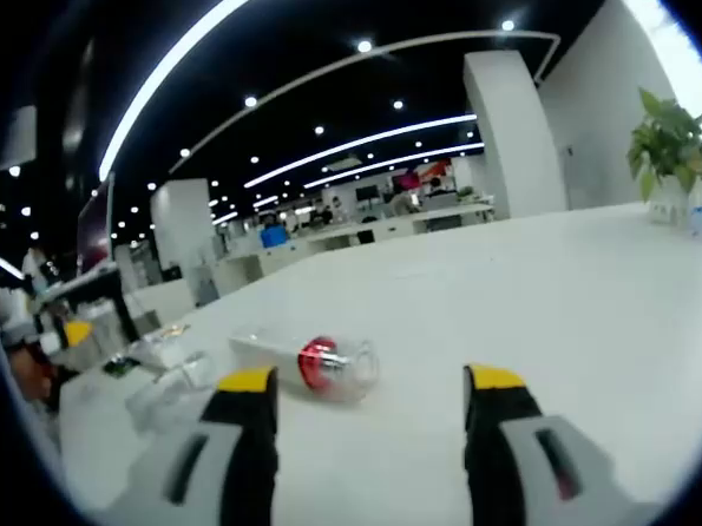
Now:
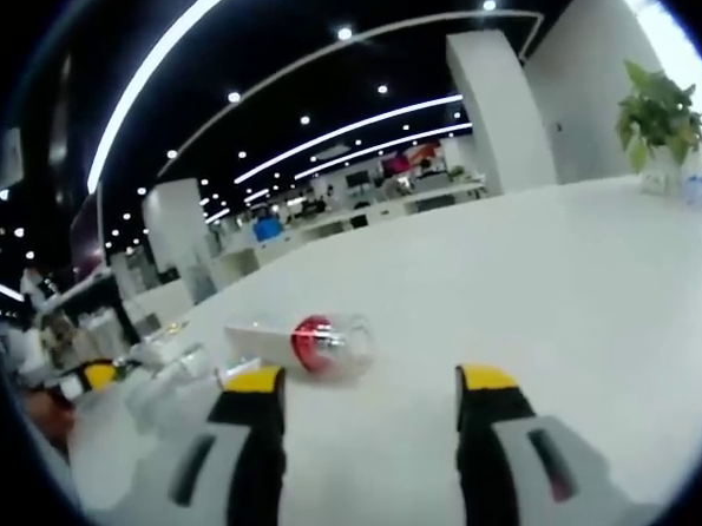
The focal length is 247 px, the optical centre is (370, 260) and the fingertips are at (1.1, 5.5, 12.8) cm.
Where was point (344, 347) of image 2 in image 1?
[349, 371]
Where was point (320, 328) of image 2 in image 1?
[327, 350]
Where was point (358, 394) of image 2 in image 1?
[361, 416]
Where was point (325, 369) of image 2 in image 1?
[328, 390]
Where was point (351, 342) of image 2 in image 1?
[356, 366]
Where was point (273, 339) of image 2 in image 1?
[279, 356]
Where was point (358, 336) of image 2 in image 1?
[363, 360]
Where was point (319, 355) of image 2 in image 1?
[323, 376]
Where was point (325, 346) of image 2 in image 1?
[330, 367]
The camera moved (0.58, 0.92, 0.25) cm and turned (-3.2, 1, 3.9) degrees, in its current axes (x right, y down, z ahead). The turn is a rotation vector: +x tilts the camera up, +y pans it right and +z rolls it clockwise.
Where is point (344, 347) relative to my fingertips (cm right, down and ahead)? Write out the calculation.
In image 1: (349, 371)
Lens distortion: small
Corrected for the turn = (349, 371) rotated by (3.2, -1, -3.9) degrees = (352, 356)
Disparity in y = 356 - 347 = 9 px, too small to triangulate
Estimated depth ≈ 16.0 cm
Right of the camera ≈ -1.8 cm
Down from the camera ≈ 6.0 cm
From the fingertips = (right, down, depth) - fingertips = (-1.8, 6.0, 16.0) - (1.1, 5.5, 12.8) = (-2.9, 0.5, 3.2) cm
Would the fingertips close on that exact spot? no
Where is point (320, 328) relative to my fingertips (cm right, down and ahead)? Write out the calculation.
In image 1: (327, 350)
Lens distortion: too large to triangulate
Estimated depth ≈ 17.3 cm
Right of the camera ≈ -3.7 cm
Down from the camera ≈ 5.0 cm
From the fingertips = (right, down, depth) - fingertips = (-3.7, 5.0, 17.3) - (1.1, 5.5, 12.8) = (-4.8, -0.5, 4.5) cm
Would the fingertips close on that exact spot? no
